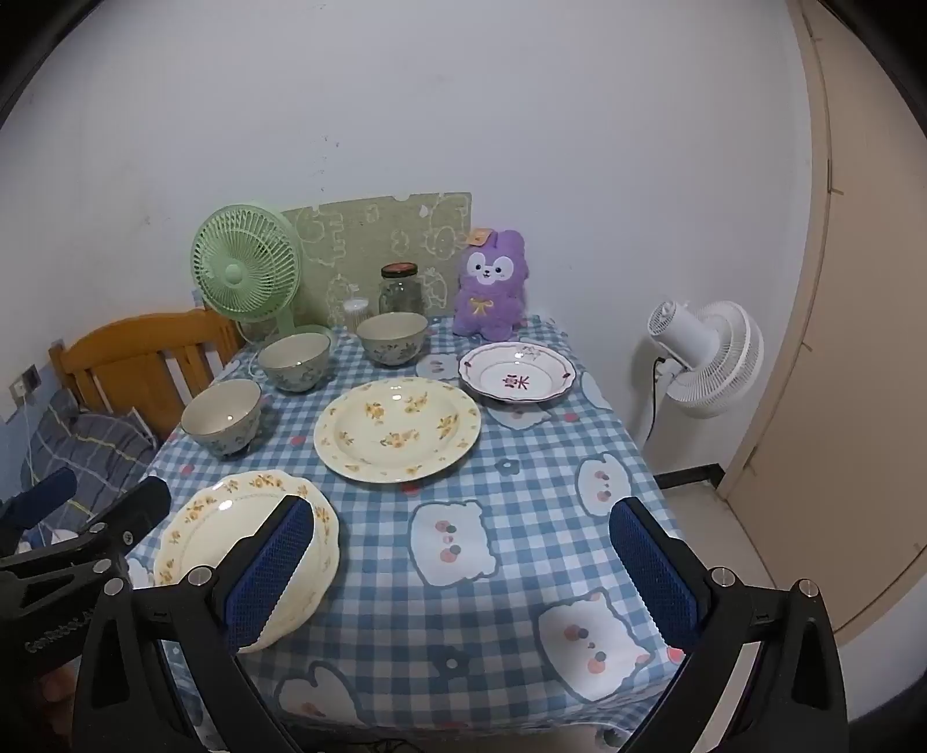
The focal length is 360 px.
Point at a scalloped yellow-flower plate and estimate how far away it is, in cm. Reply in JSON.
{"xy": [394, 430], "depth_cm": 46.0}
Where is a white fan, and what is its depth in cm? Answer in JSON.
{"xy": [712, 346], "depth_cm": 63.2}
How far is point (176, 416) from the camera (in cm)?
83.1
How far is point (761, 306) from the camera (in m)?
0.797
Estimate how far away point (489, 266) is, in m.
0.644
